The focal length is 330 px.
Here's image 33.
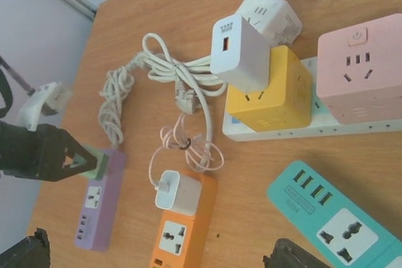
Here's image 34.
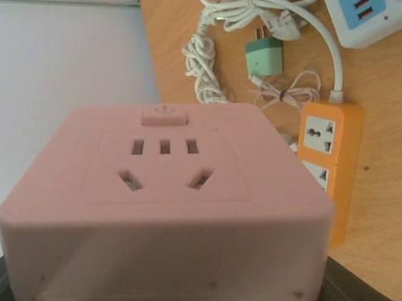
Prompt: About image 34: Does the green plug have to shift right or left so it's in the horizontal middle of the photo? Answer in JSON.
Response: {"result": "left"}

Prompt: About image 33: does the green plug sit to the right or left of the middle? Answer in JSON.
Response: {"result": "left"}

